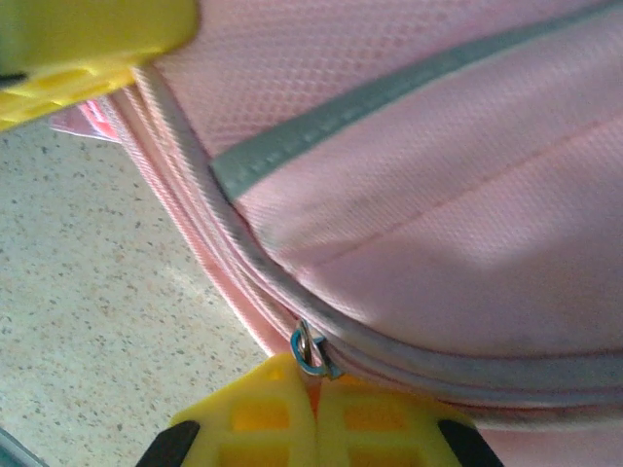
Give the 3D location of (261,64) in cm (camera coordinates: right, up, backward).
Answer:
(-0.9, 2.9, -6.4)

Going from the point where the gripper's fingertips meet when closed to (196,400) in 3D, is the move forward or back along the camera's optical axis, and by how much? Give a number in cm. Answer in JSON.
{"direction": "forward", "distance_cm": 13.1}

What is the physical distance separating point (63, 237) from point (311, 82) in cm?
22.4

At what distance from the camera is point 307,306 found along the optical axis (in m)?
0.067

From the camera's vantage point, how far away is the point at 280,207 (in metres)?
0.064

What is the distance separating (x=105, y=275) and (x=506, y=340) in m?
0.224

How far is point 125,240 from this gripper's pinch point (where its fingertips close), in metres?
0.169

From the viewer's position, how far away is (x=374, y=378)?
0.232ft

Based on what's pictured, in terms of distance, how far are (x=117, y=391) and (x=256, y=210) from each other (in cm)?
22.8

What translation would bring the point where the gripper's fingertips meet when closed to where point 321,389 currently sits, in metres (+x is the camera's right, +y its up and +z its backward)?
(0.000, 0.005, 0.020)

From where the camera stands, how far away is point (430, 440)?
0.057 meters

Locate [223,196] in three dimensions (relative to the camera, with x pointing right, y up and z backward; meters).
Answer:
(-0.016, 0.007, -0.066)

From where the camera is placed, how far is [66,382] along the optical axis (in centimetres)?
24.3

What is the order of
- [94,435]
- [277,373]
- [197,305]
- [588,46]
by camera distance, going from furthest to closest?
[94,435] > [197,305] > [277,373] > [588,46]

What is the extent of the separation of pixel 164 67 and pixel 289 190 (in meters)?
0.033

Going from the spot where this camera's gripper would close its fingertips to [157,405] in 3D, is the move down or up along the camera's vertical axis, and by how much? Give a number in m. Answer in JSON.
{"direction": "down", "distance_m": 0.068}

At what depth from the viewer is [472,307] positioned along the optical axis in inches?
2.46

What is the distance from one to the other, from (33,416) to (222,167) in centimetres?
28.7

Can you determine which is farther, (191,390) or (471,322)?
(191,390)

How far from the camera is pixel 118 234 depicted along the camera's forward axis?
0.218 meters

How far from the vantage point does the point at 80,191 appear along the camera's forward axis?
0.719ft

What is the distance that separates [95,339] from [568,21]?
264mm

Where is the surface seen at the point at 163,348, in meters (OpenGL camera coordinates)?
(-0.088, -0.066, -0.223)

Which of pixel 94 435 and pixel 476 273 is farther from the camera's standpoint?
pixel 94 435

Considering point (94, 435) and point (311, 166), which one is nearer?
point (311, 166)

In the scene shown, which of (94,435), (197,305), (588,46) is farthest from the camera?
(94,435)

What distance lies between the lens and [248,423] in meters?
0.069
